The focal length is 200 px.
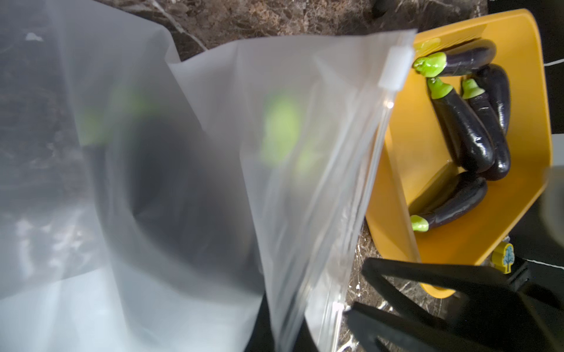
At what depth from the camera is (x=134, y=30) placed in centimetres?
15.6

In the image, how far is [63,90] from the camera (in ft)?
0.463

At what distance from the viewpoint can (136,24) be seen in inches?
6.17

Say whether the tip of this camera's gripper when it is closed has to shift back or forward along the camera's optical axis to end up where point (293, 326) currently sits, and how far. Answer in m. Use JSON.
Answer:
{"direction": "back", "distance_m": 0.031}

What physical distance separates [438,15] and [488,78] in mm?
123

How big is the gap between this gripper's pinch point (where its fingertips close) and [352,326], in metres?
0.043

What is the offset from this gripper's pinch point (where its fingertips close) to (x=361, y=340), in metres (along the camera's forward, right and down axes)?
(0.001, 0.041, 0.028)

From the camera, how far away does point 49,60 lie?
13.8 centimetres

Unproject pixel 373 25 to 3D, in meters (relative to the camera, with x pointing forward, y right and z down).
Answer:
(0.259, 0.127, -0.178)

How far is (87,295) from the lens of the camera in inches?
5.74

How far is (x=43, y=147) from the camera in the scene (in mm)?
138

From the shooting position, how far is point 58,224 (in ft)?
0.462

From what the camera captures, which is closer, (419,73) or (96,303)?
(96,303)

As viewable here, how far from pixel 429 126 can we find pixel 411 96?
0.056 m

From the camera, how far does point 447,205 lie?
28.3 centimetres

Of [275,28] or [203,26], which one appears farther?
[275,28]

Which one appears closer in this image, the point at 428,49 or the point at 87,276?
the point at 87,276

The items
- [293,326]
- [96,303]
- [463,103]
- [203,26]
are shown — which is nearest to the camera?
[293,326]

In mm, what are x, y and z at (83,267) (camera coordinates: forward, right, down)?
(145, -143, 67)

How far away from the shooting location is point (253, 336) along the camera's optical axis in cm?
6.2

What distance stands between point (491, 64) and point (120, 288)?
1.775 ft

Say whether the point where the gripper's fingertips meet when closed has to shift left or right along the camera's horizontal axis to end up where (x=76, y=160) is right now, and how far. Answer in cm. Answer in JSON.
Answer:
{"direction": "left", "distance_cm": 14.7}

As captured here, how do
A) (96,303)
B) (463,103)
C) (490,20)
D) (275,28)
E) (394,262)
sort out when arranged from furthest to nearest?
(463,103) → (490,20) → (275,28) → (96,303) → (394,262)

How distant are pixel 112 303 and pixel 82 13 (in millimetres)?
203

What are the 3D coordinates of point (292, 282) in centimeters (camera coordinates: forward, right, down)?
(8.5, 0.7, 4.5)

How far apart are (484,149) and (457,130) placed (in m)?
0.047
